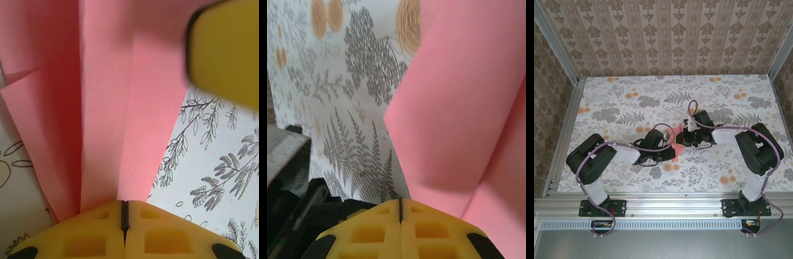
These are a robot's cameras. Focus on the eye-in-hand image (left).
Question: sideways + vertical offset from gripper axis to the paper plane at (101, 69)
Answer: 0.3 in left, then 1.8 in up

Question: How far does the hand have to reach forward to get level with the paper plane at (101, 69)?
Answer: 0.5 in

